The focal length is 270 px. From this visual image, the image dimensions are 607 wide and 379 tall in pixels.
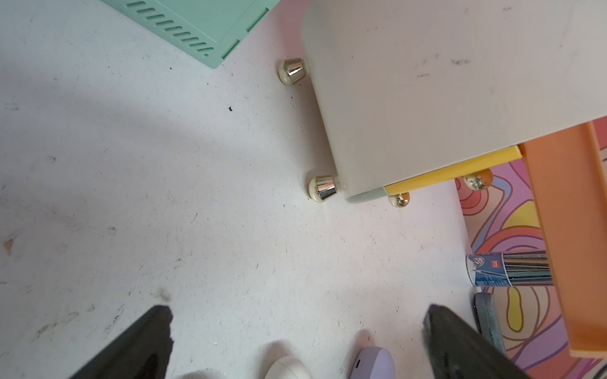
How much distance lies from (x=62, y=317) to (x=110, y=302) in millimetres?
19

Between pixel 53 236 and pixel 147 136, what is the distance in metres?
0.072

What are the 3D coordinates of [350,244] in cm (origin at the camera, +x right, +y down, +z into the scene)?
(5.3, 5.9, 31.6)

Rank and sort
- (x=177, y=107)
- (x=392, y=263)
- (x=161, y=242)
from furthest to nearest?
(x=392, y=263) > (x=177, y=107) > (x=161, y=242)

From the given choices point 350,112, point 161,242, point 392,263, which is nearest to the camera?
point 161,242

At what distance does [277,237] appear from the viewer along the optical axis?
239mm

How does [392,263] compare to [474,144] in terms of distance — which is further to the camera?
[392,263]

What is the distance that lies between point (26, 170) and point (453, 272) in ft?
2.043

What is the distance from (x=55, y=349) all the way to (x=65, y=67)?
139mm

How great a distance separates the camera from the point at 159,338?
0.093 metres

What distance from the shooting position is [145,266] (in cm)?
16.0

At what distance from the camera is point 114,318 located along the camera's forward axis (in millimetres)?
145

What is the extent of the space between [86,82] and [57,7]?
46 millimetres

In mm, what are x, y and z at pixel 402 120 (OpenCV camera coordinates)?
(67, -45, 182)

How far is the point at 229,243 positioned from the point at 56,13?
172 millimetres

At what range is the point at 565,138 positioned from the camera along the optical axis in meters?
0.149

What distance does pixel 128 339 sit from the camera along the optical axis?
78 mm

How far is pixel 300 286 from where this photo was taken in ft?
0.808

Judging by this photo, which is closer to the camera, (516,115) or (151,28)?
(516,115)

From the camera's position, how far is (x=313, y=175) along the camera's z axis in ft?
0.973

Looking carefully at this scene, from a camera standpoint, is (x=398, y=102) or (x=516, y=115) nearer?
(x=516, y=115)

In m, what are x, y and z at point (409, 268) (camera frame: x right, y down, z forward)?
(0.156, 0.108, 0.410)

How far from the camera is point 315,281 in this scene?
0.261 m
